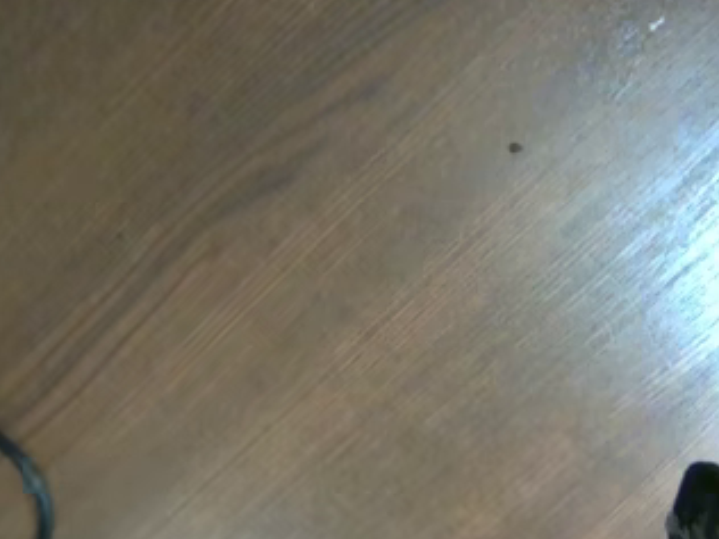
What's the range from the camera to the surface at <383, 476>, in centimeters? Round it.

35 cm

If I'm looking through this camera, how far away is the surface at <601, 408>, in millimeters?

347 mm

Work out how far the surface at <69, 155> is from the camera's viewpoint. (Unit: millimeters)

297 mm

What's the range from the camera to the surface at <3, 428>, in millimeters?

324 mm

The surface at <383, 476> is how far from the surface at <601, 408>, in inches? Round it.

4 in

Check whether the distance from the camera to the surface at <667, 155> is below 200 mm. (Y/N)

N

